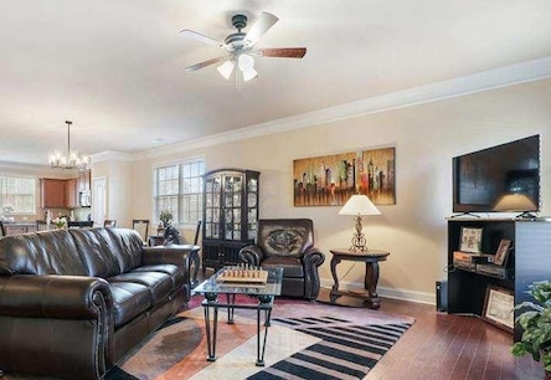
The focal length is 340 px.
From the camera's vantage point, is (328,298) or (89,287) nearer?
(89,287)

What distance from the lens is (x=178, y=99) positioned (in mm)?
4472

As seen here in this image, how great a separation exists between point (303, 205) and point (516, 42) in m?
3.00

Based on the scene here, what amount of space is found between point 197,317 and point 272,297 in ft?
4.14

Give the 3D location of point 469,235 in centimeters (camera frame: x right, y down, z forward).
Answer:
(202, 49, 386)

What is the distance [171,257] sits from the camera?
363cm

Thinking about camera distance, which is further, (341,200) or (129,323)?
(341,200)

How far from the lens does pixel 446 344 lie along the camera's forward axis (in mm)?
2939

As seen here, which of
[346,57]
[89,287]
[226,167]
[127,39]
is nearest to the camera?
[89,287]

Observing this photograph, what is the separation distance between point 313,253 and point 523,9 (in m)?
2.90

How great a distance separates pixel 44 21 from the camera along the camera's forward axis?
8.33 feet

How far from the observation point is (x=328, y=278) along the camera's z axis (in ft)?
16.7

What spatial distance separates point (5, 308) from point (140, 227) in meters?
6.14

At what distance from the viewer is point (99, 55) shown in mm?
3125

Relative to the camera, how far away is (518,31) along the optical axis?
322cm

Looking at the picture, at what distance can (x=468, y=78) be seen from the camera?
13.6ft

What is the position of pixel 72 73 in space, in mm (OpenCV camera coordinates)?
(-2165, -1230, 3478)

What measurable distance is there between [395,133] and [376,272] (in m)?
1.80

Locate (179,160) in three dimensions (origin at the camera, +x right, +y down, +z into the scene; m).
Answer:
(-2.09, -0.61, 7.17)

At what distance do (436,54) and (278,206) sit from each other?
9.77ft

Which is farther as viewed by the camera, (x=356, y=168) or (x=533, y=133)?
(x=356, y=168)

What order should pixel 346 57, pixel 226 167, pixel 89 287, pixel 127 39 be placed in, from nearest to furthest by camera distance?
pixel 89 287
pixel 127 39
pixel 346 57
pixel 226 167

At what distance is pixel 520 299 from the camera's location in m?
3.19
